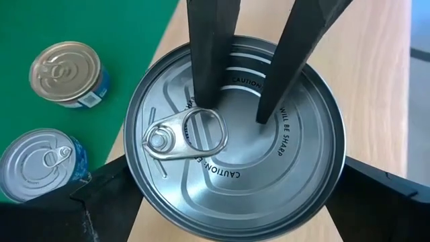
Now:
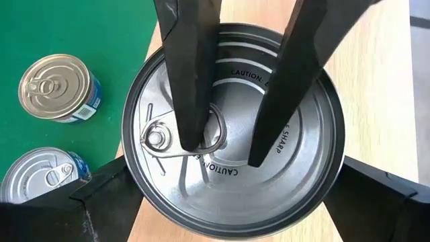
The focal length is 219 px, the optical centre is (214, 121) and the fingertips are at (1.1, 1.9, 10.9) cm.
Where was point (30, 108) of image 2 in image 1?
[39, 89]
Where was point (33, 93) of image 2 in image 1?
[44, 75]
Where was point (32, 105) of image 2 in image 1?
[41, 86]
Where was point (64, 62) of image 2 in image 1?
[78, 50]
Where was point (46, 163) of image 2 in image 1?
[46, 143]
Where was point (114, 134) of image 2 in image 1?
[116, 124]
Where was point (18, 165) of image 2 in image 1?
[18, 142]
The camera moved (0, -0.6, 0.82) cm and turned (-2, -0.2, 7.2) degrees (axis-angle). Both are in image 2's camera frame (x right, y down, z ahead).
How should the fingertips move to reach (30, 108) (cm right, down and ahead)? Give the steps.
Same point in image 1: (39, 89)
Lens distortion: small
Corrected for the turn = (39, 89) rotated by (2, 0.2, -7.2) degrees = (36, 103)
Parallax in x = 36 − 30 = 6 px, too small to triangulate
Depth by eye ≈ 24.6 cm
Right of the camera ≈ -20.9 cm
Down from the camera ≈ -1.5 cm
From the fingertips = (right, down, depth) − fingertips = (-20.9, -1.5, 24.6) − (1.1, 1.9, 10.9) = (-22.0, -3.4, 13.7) cm
Between the fingers? no
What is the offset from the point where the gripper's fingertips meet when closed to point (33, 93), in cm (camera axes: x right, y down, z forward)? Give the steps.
Same point in image 1: (44, 75)
Lens distortion: small
Corrected for the turn = (44, 75) rotated by (2, 0.2, -7.2) degrees = (39, 89)
Parallax in x = 39 − 33 = 6 px, too small to triangulate
Depth by eye ≈ 24.9 cm
Right of the camera ≈ -20.9 cm
Down from the camera ≈ -3.3 cm
From the fingertips = (right, down, depth) − fingertips = (-20.9, -3.3, 24.9) − (1.1, 1.9, 10.9) = (-22.0, -5.2, 14.0) cm
Between the fingers? no
